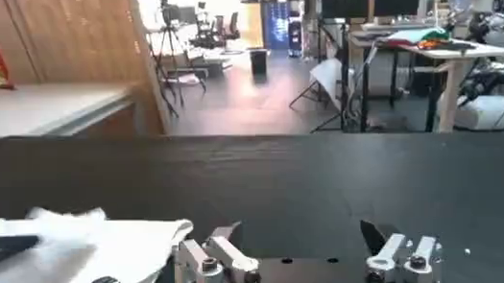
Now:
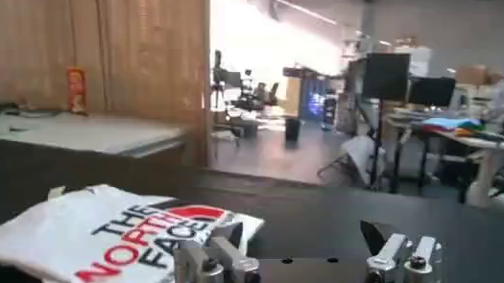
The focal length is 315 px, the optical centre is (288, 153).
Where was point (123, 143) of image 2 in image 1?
[61, 116]
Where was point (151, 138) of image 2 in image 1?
[93, 105]
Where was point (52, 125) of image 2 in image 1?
out of view
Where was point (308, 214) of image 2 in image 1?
[252, 167]
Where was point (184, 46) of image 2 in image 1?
out of view
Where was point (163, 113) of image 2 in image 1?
[105, 72]
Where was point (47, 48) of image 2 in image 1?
out of view
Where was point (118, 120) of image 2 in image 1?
[56, 88]
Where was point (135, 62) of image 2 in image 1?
[57, 18]
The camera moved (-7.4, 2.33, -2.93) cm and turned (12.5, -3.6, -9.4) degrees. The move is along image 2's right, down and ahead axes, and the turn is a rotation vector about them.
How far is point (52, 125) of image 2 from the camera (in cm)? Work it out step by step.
Match in image 1: out of view, so can't triangulate
Depth by eye ≈ 120.0 cm
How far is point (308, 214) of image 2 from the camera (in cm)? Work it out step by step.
Match in image 1: (252, 167)
Lens distortion: small
With the camera's turn undone = (252, 167) rotated by (-12.5, 3.6, 9.4) degrees = (263, 232)
Shift in x = 263 - 308 = -45 px
Pixels from centre = 263 - 288 = -25 px
Depth = (focal length × move right - pixels from centre × move ahead) / shift = (315 × (-7.4) - (-25) × (-2.93)) / (-45) = (-2331 - 73.25) / (-45) = -2404.25 / (-45) = 53.4 cm
